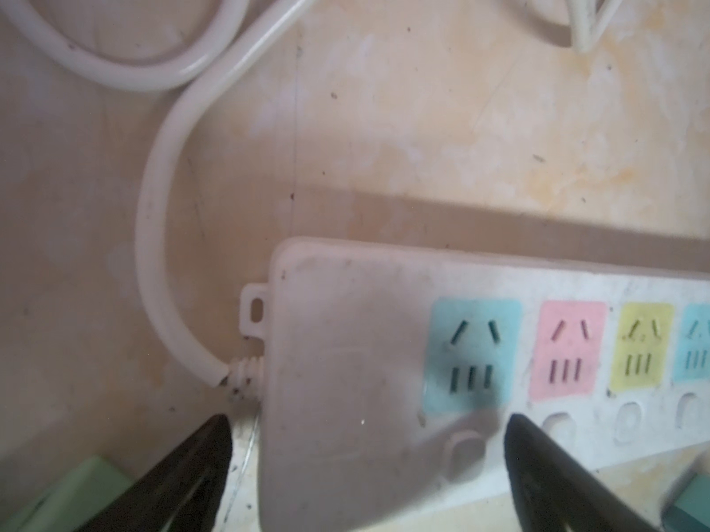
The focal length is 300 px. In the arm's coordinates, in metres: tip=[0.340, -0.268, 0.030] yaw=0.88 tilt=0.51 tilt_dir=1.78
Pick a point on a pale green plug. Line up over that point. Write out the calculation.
Pale green plug: at (74, 492)
Spot straight below the gripper: (365, 436)
Gap right in the picture ~ -0.080 m
Gap up in the picture ~ -0.007 m
Picture right, in the arm's axes = (cos(yaw), sin(yaw)) = (cos(0.88), sin(0.88)) = (0.637, 0.771)
Picture up, in the arm's axes = (-sin(yaw), cos(yaw)) = (-0.771, 0.637)
Move = gap right * picture right + gap up * picture up = -0.080 * (0.637, 0.771) + (-0.007) * (-0.771, 0.637) = (-0.046, -0.066) m
Goal = tip + move = (0.340, -0.268) + (-0.046, -0.066) = (0.294, -0.334) m
Length of the move = sqrt((-0.046)**2 + (-0.066)**2) = 0.080 m
Lined up before the move (within 0.02 m)? 0.080 >= 0.02, so no
